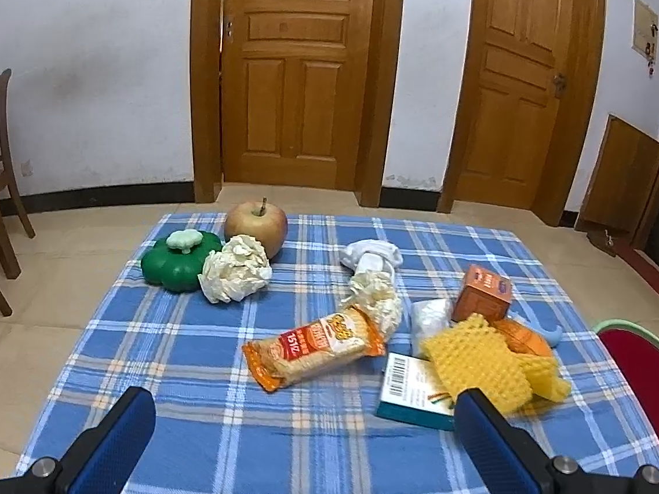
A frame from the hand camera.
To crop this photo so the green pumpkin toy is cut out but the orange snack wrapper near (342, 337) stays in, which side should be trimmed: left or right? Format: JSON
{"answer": "left"}

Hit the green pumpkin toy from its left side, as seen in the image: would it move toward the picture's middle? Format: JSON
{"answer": "yes"}

